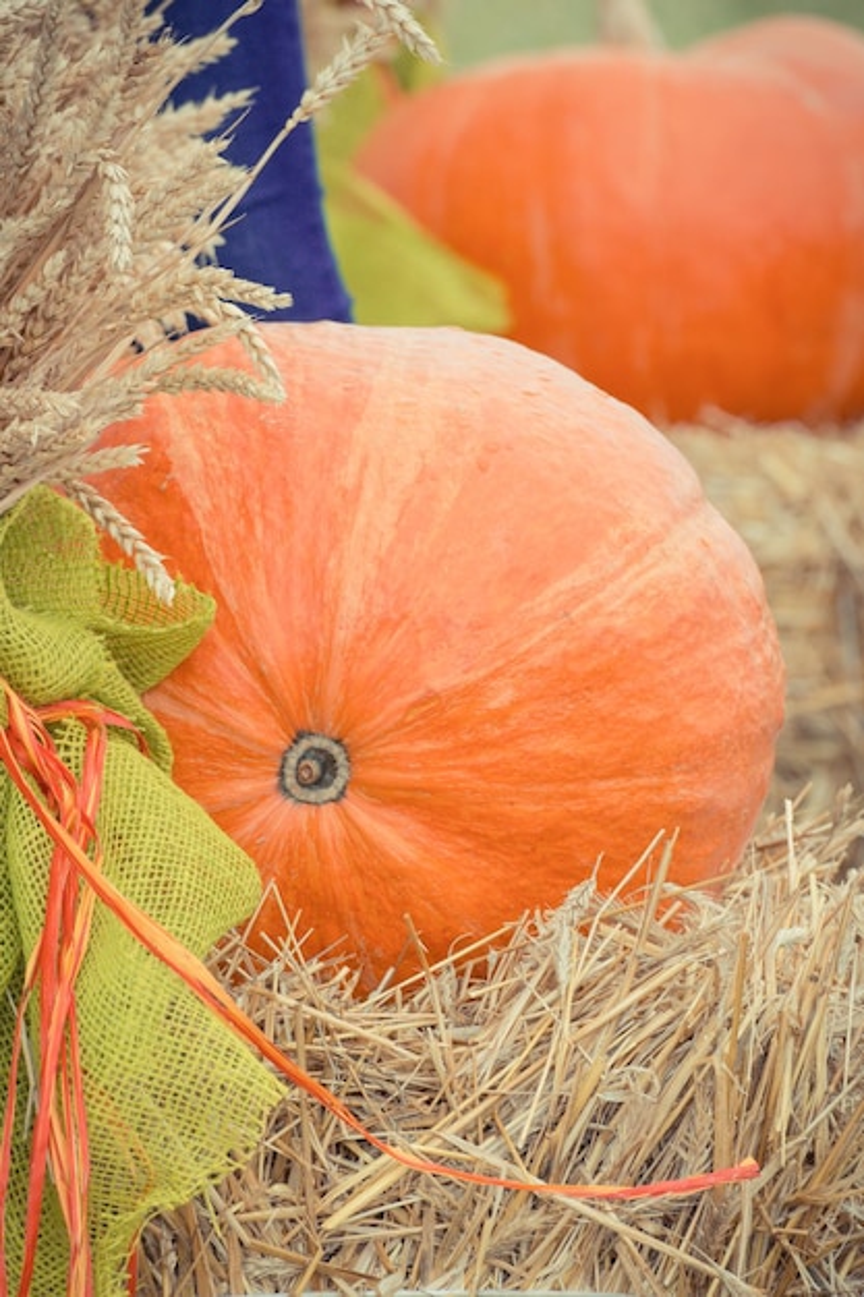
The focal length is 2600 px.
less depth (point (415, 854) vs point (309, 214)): point (415, 854)
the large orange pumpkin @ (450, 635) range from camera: 1.57 m
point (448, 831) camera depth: 1.58 m
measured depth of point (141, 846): 1.44 m
